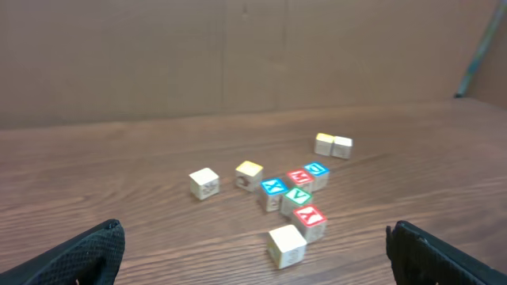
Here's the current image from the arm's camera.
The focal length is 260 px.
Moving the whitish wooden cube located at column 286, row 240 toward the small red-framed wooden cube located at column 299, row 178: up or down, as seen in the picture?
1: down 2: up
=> 2: up
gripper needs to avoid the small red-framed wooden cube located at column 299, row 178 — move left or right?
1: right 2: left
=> 2: left
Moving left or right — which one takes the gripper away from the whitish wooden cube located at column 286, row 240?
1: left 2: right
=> 1: left
